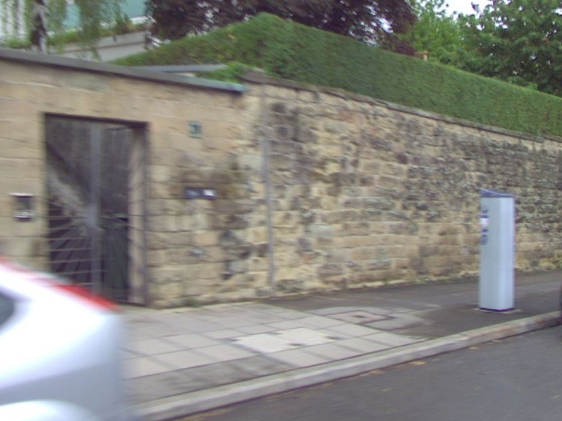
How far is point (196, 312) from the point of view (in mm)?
8377

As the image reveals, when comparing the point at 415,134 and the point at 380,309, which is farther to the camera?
the point at 415,134

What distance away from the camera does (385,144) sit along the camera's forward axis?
39.5ft

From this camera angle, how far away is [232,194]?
30.7 feet

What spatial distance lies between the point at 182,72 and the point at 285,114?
1788mm

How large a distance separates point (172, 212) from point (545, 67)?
1712 cm

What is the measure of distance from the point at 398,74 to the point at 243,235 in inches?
211

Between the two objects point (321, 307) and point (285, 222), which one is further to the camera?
point (285, 222)

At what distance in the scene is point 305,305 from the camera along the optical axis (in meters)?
9.29

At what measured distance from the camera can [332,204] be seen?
35.7 feet

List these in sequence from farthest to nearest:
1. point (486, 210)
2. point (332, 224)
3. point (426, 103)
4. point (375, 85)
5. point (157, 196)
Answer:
point (426, 103) → point (375, 85) → point (332, 224) → point (486, 210) → point (157, 196)

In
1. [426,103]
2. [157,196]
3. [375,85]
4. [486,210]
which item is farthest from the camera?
[426,103]

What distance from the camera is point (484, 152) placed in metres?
14.8

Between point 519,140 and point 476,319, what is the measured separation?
26.7ft

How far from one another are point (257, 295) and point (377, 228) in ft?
10.0

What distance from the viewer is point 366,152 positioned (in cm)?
1163

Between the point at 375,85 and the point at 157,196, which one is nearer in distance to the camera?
the point at 157,196

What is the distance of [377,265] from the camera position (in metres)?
11.6

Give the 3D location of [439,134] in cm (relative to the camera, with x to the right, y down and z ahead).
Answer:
(306, -142, 1353)

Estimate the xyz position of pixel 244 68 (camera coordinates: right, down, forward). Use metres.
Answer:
(-0.53, -1.95, 9.56)

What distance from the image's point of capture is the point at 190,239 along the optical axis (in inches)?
345

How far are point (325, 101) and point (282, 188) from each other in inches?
71.9

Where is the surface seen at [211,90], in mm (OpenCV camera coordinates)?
(-970, -1608, 9210)
